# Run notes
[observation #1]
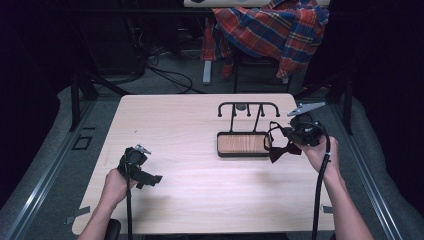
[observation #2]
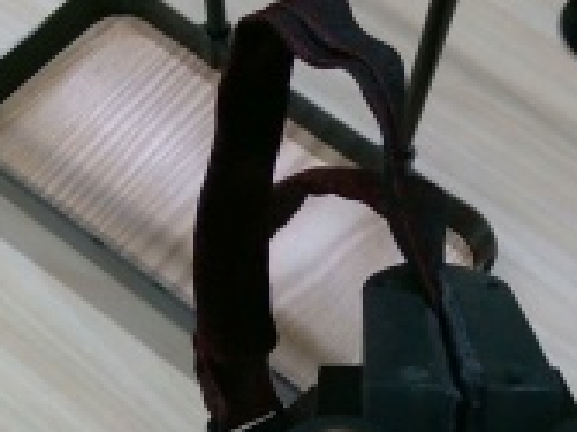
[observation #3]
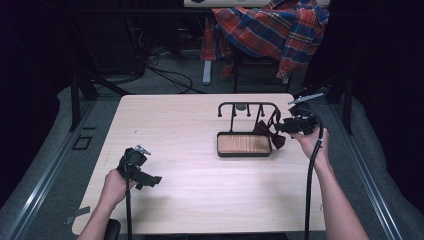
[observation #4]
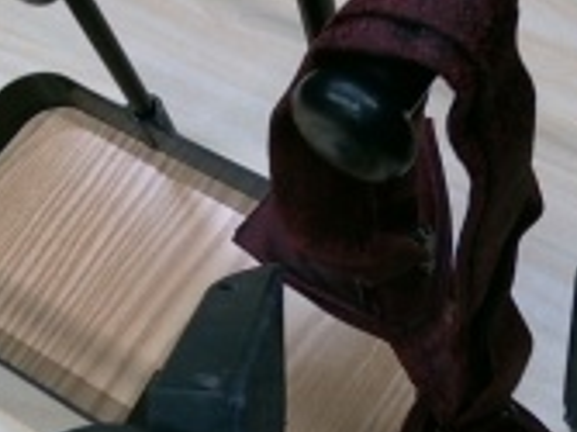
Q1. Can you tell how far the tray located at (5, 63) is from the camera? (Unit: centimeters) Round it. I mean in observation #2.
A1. Estimated at 31 cm.

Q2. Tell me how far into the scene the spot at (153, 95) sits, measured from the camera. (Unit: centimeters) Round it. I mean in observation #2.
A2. Maybe 33 cm.

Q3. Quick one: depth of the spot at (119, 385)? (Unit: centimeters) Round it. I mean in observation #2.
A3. Its depth is about 28 cm.

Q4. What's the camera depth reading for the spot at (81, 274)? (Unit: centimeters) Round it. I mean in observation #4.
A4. Maybe 28 cm.

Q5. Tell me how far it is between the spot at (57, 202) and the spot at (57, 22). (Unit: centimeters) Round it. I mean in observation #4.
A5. Straight line: 10 cm.

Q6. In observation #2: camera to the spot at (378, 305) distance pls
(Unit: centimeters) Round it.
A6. Close to 10 cm.

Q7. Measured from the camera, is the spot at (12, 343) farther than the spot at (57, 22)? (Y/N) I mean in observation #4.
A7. N

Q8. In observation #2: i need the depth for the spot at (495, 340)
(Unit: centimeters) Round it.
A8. 9 cm, roughly.

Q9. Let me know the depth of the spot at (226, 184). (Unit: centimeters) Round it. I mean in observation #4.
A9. The camera is 28 cm from the spot at (226, 184).

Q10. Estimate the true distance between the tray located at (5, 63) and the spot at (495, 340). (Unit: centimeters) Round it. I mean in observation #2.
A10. Just about 27 cm.

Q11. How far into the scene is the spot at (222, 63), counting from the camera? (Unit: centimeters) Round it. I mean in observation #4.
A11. Estimated at 33 cm.

